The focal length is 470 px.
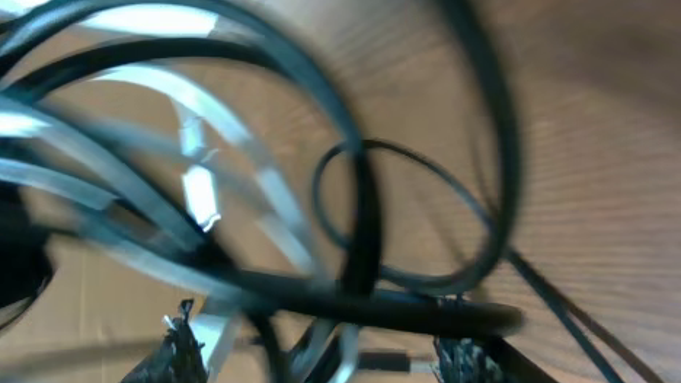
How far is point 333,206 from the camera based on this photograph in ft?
1.340

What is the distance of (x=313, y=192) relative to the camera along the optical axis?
0.448 meters

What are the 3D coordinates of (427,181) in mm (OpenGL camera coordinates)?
(52, 6, -293)

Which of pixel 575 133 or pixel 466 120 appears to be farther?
pixel 466 120

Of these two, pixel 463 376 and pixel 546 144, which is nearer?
pixel 463 376

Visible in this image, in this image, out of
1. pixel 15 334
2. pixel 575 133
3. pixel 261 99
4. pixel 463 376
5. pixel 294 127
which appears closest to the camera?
pixel 463 376

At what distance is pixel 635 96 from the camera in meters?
0.181

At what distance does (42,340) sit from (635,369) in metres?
0.891

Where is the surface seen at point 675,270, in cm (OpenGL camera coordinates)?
(11.4, -2.7, -16.8)

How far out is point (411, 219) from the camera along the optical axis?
30.6 centimetres

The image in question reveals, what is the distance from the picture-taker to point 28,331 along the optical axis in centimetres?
77.4

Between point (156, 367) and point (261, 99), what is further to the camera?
point (261, 99)

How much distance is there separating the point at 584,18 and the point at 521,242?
10.0 centimetres

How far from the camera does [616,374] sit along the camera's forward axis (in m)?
0.186

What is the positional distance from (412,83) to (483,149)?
80mm

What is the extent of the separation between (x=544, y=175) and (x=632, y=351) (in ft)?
0.252

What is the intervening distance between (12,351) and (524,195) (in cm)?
87.9

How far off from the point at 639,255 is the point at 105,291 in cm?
86.7

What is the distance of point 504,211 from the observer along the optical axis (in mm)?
237

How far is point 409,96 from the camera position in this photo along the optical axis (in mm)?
311

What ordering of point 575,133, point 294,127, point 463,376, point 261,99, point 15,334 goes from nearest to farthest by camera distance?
point 463,376
point 575,133
point 294,127
point 261,99
point 15,334

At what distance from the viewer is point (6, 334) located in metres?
0.759

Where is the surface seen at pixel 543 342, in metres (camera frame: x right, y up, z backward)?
(0.089, -0.067, -0.215)
